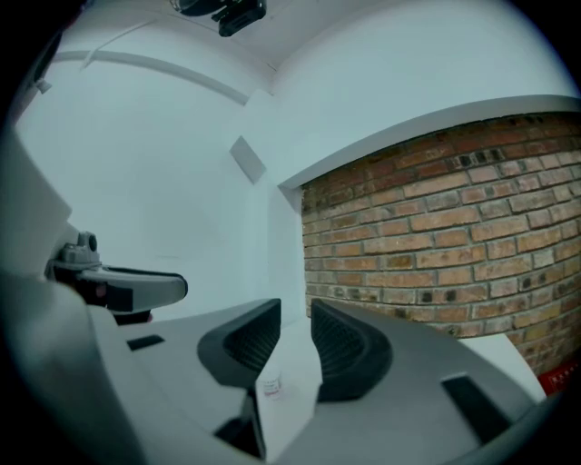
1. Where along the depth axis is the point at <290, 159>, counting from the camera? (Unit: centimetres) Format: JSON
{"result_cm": 58.5}
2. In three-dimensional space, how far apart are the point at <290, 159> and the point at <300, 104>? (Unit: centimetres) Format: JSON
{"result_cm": 36.2}
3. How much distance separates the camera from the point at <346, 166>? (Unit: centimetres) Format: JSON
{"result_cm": 55.7}
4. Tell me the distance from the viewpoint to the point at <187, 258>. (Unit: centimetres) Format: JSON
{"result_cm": 46.5}
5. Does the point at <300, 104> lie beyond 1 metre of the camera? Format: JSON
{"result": false}
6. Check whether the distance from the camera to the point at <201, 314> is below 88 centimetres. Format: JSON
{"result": true}
